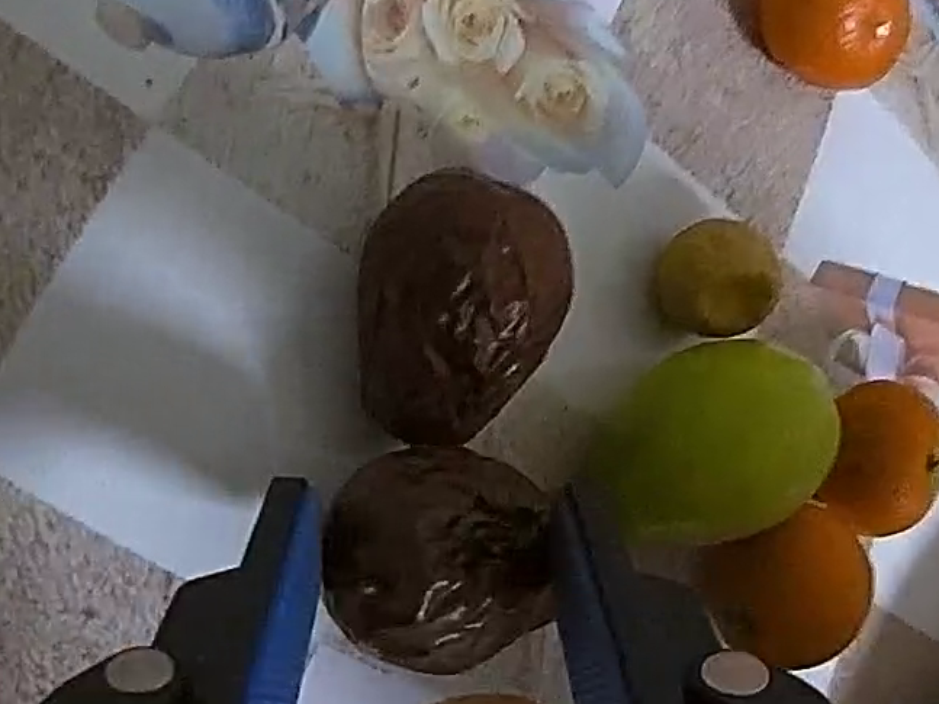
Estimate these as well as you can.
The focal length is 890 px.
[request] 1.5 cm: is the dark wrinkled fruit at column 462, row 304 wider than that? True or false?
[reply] True
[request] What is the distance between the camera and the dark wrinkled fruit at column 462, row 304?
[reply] 13.5 cm or so.
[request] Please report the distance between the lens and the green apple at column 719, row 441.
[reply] Somewhere near 14.6 cm.
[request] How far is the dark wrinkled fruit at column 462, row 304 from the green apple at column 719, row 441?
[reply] About 5.3 cm, straight-line.
